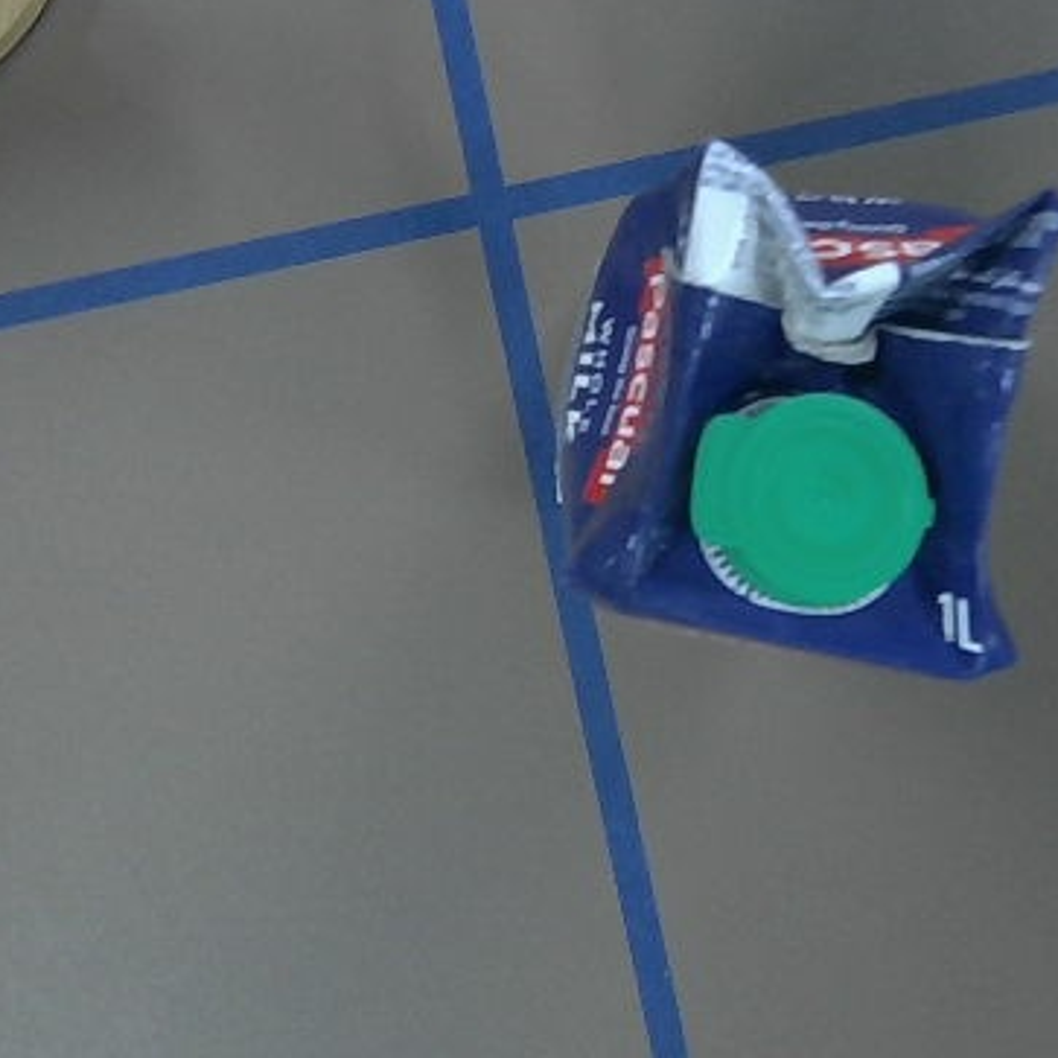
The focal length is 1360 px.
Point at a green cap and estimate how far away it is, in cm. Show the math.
Pixel: (808, 496)
Edge pixels: (699, 538), (923, 471)
Apparent span = sqrt((923 - 699)^2 + (538 - 471)^2) = 234 px
True span ≈ 3.6 cm
Distance from the camera = focal length * true span / apparent span = 1360 * 3.6 / 234 = 20.9 cm
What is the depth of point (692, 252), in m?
0.20
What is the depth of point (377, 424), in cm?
39.8
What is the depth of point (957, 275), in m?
0.21
